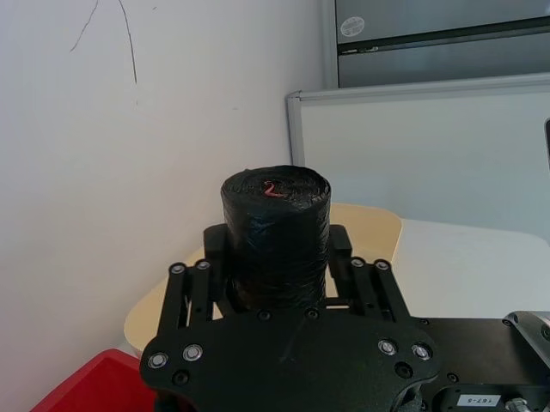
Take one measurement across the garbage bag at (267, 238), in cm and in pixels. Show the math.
True size ~ 4.2 cm
Edge pixels: (232, 242), (327, 233)
Size in the image = sqrt((327 - 232)**2 + (242 - 233)**2) = 95 px
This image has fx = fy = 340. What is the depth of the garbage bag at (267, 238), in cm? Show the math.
Distance from the camera = focal length * true size / size in the image = 340 * 4.2 / 95 = 15.0 cm
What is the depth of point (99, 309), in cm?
39.5
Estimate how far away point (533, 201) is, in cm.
63.0
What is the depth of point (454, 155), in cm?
65.3
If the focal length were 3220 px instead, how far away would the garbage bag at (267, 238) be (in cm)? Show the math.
Distance from the camera = focal length * true size / size in the image = 3220 * 4.2 / 95 = 142.4 cm
